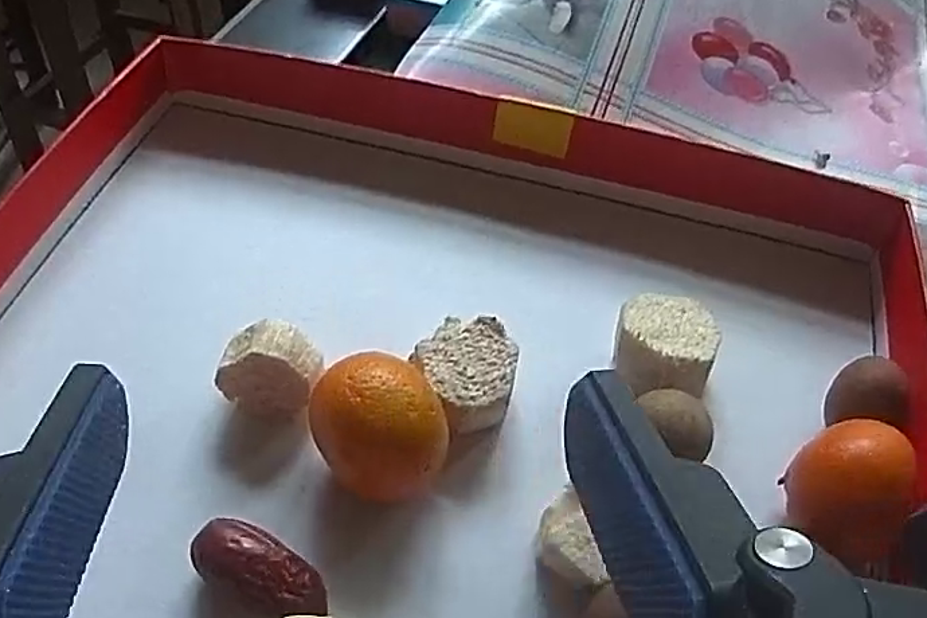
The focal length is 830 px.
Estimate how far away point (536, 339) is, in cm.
21.9
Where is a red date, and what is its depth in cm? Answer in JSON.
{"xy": [257, 566], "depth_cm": 16.2}
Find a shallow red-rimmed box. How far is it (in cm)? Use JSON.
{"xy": [618, 143], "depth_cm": 24.5}
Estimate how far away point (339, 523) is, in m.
0.182
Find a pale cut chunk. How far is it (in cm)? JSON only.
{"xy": [469, 371], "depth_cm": 19.0}
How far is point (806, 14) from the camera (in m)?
0.319
